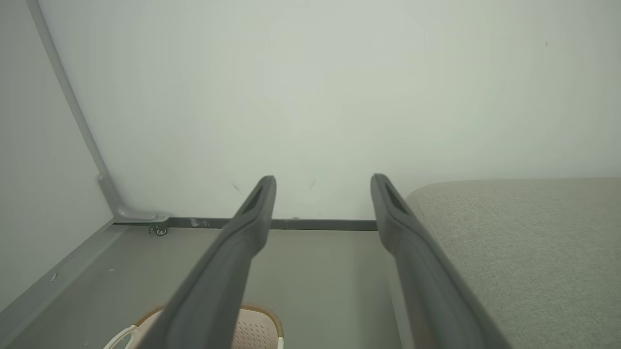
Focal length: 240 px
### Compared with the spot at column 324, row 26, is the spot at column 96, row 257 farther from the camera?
yes

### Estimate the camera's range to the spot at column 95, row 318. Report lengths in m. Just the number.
0.630

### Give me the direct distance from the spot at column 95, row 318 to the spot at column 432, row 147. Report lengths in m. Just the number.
1.069

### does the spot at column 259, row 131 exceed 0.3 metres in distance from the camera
yes

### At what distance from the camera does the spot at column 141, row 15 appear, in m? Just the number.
0.614

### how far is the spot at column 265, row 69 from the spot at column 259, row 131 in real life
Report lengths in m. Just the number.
0.174

